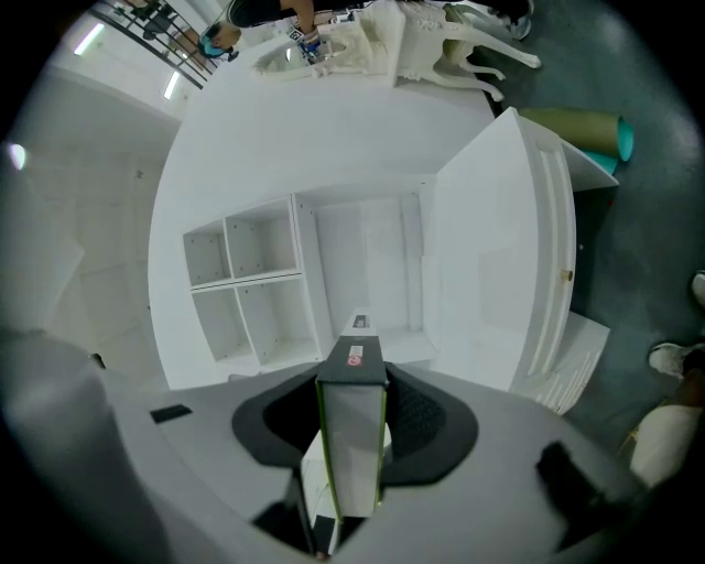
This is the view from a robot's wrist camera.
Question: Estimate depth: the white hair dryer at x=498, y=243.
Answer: This image doesn't seem to have a white hair dryer in it.

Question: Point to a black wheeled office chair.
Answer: I can't answer that: there isn't a black wheeled office chair in the photo.

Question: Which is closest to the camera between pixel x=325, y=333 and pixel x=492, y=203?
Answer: Should be pixel x=492, y=203.

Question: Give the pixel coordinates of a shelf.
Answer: x=277, y=286

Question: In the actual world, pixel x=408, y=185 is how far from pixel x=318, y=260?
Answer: Estimated: 51.8 cm.

